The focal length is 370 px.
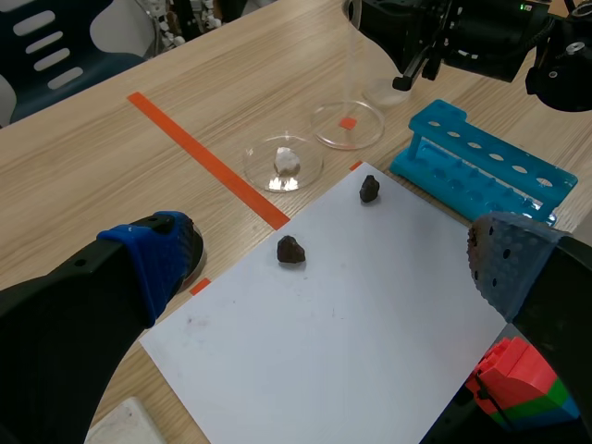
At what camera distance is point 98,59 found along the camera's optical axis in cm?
109.7

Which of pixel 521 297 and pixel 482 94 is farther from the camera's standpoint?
pixel 482 94

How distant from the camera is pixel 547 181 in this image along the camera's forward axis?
0.328 meters

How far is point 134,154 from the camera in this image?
44.5 centimetres

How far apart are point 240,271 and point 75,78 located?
1.055 m

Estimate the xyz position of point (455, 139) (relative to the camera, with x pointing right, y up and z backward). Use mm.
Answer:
(145, 83, -335)

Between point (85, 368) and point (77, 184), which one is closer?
point (85, 368)

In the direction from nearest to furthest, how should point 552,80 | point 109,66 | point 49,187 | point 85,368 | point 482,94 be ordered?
point 85,368, point 552,80, point 49,187, point 482,94, point 109,66

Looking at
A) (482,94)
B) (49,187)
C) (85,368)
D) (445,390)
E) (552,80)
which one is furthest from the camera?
(482,94)

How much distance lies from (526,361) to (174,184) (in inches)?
14.66

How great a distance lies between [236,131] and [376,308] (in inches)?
11.11

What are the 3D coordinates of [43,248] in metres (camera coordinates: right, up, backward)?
(-0.262, -0.020, -0.368)

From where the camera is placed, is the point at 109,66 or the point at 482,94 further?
the point at 109,66

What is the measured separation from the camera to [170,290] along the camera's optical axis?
0.107m

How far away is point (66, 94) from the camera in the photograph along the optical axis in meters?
1.016

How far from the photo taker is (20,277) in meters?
0.350

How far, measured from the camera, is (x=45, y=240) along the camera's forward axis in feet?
1.228

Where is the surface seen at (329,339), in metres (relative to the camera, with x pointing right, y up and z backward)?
(0.026, -0.093, -0.306)

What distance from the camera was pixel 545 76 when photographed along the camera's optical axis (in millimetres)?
252

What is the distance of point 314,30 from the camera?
1.982 feet

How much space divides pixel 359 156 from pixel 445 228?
13.0 centimetres

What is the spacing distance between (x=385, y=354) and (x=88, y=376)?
0.847 ft

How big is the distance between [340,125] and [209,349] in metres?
0.310
